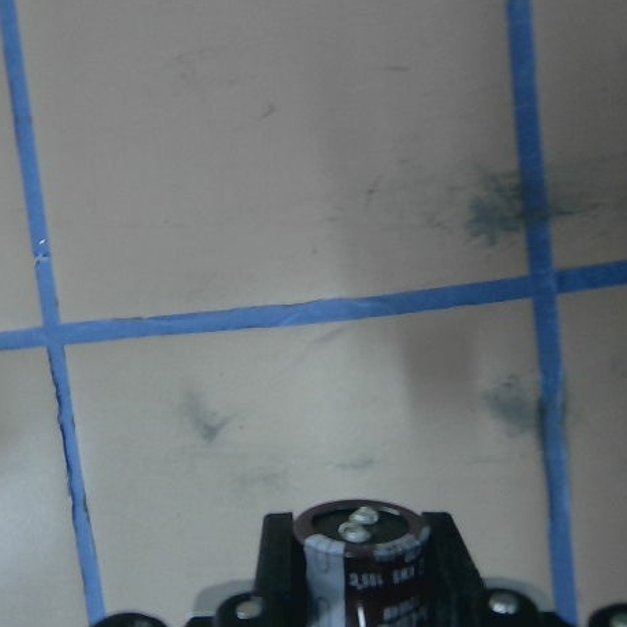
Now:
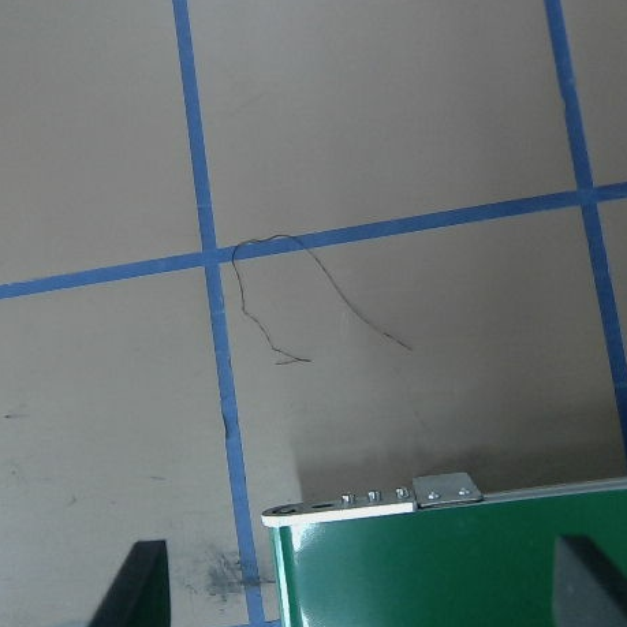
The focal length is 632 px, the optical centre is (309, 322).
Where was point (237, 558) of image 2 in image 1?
[515, 181]
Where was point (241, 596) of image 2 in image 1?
[518, 235]
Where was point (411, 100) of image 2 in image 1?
out of view
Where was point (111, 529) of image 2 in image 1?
[325, 148]
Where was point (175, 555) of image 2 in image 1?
[420, 181]
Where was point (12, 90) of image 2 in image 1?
out of view
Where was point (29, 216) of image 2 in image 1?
out of view
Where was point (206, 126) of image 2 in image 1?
out of view
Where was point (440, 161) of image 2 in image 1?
out of view
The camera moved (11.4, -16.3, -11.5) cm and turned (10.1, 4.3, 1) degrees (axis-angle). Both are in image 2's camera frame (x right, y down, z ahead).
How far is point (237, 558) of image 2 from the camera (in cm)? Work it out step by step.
Match in image 1: (515, 181)
Lens distortion: small
Corrected for the turn = (515, 181) rotated by (-10.1, -4.3, -1) degrees = (458, 293)
Disparity in y = 293 - 558 = -265 px
Pixels from centre = 293 - 322 = -29 px
Depth = (focal length * move down - pixels from centre * move ahead) / disparity = (632 * (-16.3) - (-29) * (-11.5)) / (-265) = (-10301.6 - 333.5) / (-265) = -10635.1 / (-265) = 40.1 cm
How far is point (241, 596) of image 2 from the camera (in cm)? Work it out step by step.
Match in image 1: (518, 235)
Lens distortion: small
Corrected for the turn = (518, 235) rotated by (-10.1, -4.3, -1) degrees = (464, 345)
Disparity in y = 345 - 596 = -251 px
Pixels from centre = 345 - 322 = 23 px
Depth = (focal length * move down - pixels from centre * move ahead) / disparity = (632 * (-16.3) - 23 * (-11.5)) / (-251) = (-10301.6 - (-264.5)) / (-251) = -10037.1 / (-251) = 40.0 cm
